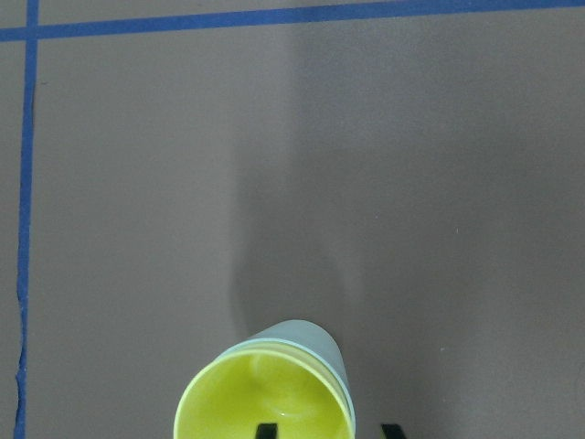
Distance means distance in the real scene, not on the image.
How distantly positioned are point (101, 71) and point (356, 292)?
23.8 centimetres

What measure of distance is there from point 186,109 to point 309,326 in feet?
0.552

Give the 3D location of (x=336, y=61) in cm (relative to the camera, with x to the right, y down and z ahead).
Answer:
(2.9, -10.2, 27.4)

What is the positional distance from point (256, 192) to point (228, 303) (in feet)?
0.253

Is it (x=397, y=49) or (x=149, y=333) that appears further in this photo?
(x=149, y=333)

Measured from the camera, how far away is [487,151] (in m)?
0.258

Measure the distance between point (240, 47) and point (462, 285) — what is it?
0.212 metres

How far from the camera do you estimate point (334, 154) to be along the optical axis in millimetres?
274

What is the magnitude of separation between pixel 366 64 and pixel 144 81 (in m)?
0.154

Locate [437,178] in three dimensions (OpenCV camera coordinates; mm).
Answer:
(90, -24, 263)

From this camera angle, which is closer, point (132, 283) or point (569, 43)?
point (569, 43)

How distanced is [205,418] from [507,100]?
9.78 inches

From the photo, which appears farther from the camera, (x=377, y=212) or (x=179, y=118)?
(x=179, y=118)

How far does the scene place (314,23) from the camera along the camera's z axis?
27.7 centimetres

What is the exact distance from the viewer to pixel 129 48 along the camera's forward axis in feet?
0.984

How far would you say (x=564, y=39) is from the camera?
0.250 meters

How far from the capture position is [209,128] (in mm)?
289

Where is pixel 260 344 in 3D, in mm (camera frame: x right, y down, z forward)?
(-15, 59, 196)

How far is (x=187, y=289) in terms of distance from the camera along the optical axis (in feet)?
0.955

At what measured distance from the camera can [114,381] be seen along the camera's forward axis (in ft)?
0.986

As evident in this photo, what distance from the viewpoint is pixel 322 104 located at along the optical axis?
0.904 feet
